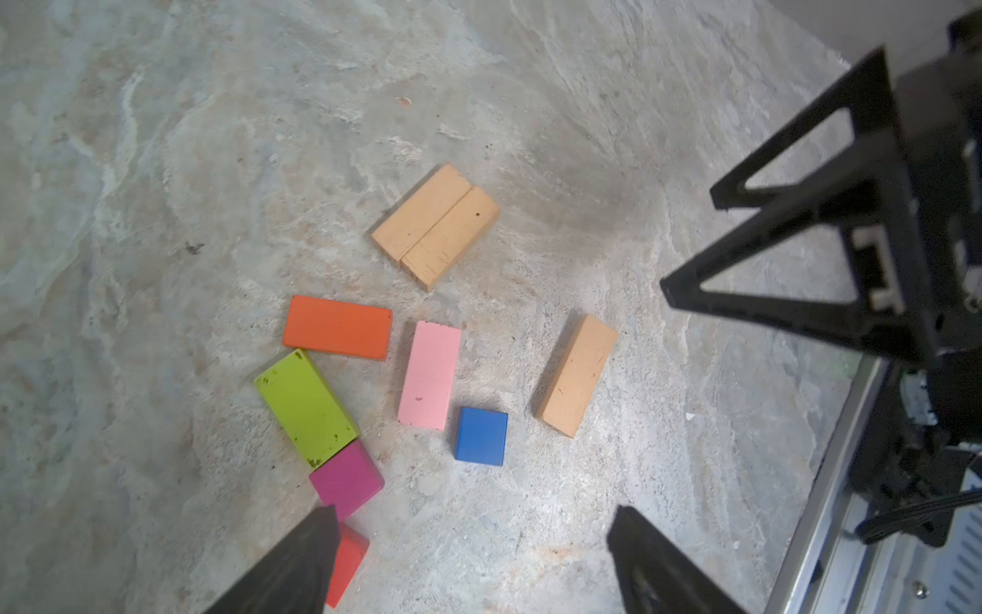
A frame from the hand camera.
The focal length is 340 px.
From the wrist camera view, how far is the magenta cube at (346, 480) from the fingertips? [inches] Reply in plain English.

Straight-line range from the fingertips to the magenta cube at (346, 480): 4.9in.

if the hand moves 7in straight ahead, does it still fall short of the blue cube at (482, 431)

no

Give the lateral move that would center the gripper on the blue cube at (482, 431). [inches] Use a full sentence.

With respect to the gripper tips, the lateral displacement of the blue cube at (482, 431) is 0.3in right.

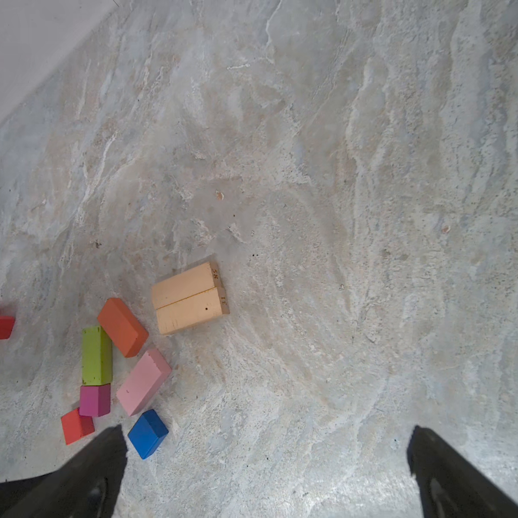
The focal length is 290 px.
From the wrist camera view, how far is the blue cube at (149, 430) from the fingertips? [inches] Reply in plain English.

Straight-line range from the fingertips to the blue cube at (149, 430): 9.3in.

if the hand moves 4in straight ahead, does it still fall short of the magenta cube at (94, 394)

yes

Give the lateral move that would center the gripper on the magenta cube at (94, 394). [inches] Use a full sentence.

With respect to the gripper tips, the lateral displacement of the magenta cube at (94, 394) is 7.2in left.

